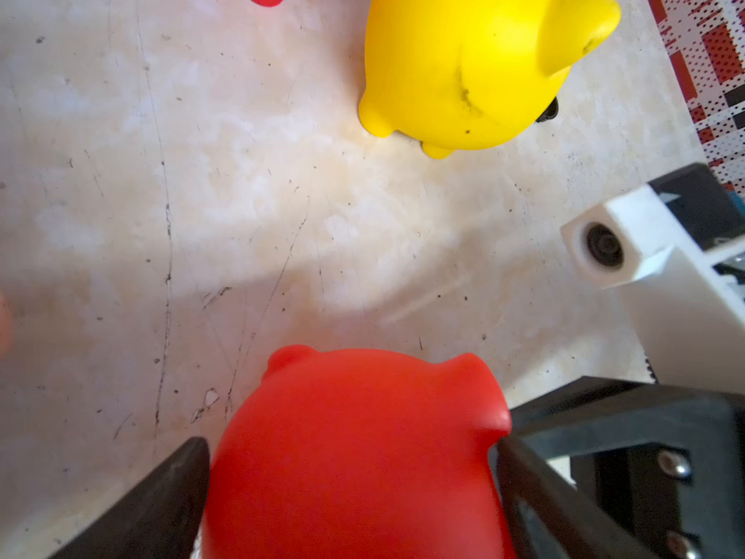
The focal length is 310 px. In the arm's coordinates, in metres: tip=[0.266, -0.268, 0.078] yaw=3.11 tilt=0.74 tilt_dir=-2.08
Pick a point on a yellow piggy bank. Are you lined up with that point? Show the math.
Yellow piggy bank: at (465, 63)
Spot straight below the gripper: (350, 454)
Offset right in the image ≈ 0.058 m
Offset up in the image ≈ 0.148 m
Image right, in the arm's axes = (cos(yaw), sin(yaw)) = (cos(3.11), sin(3.11)) = (-1.000, 0.032)
Image up, in the arm's axes = (-sin(yaw), cos(yaw)) = (-0.032, -1.000)
Move = offset right × image right + offset up × image up = 0.058 × (-1.000, 0.032) + 0.148 × (-0.032, -1.000) = (-0.063, -0.146) m
Target = tip + move = (0.266, -0.268) + (-0.063, -0.146) = (0.203, -0.414) m
Distance to move = √((-0.063)² + (-0.146)²) = 0.159 m
Lined up (within 0.02 m)? 0.159 ≥ 0.02, so no
